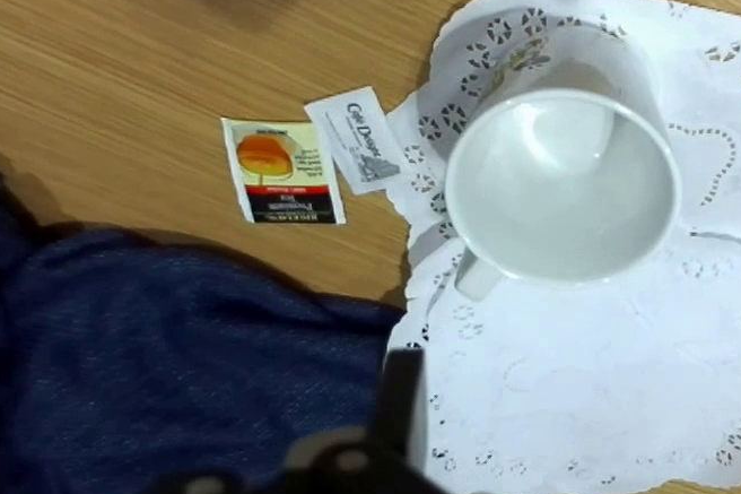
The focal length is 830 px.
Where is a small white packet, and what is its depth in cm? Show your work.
Location: (355, 141)
Edges: (337, 95), (380, 190)
Size in pixels = sqrt((380 - 337)^2 + (190 - 95)^2) = 104 px
True size ≈ 5.5 cm
Distance from the camera = focal length * true size / size in pixels = 830 * 5.5 / 104 = 43.9 cm
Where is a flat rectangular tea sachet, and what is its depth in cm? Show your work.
Location: (281, 174)
Edges: (231, 170), (333, 173)
Size in pixels = sqrt((333 - 231)^2 + (173 - 170)^2) = 102 px
True size ≈ 5.6 cm
Distance from the camera = focal length * true size / size in pixels = 830 * 5.6 / 102 = 45.6 cm
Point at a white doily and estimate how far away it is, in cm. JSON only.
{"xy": [621, 384], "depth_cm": 51.4}
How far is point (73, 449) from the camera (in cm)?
48.0
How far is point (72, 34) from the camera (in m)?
0.41
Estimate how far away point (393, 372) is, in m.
0.14
